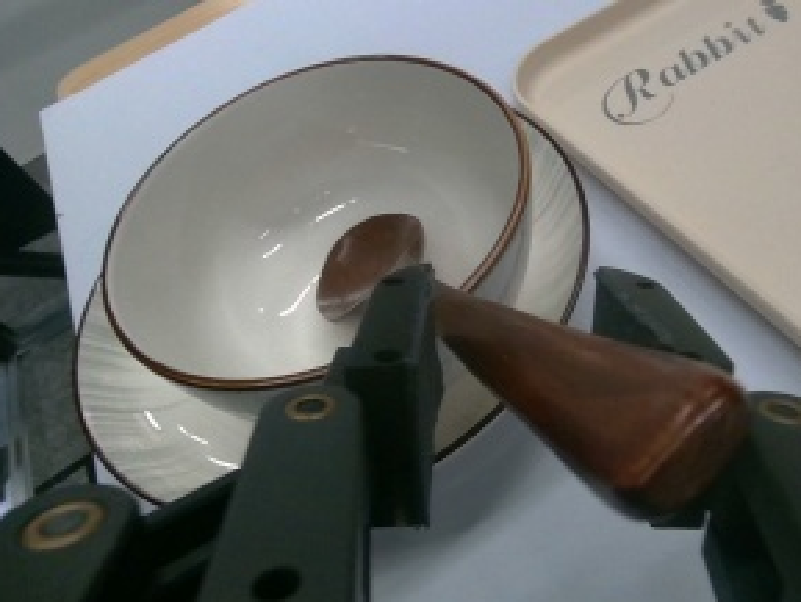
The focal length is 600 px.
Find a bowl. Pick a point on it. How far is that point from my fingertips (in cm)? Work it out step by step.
Where the fingertips would meet: pixel (500, 307), depth ≈ 10.8 cm
Bowl: pixel (372, 134), depth ≈ 19.4 cm
Ahead = object depth - fingertip depth = 19.4 - 10.8 = 8.6 cm
Right of the fingertips ≈ -3.8 cm
Down from the fingertips ≈ -6.0 cm
Distance = √(ahead² + right² + down²) = √(8.6² + (-3.8)² + (-6.0)²) = 11.2 cm
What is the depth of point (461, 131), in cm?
17.9
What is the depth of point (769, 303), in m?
0.183
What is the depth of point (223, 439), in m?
0.187
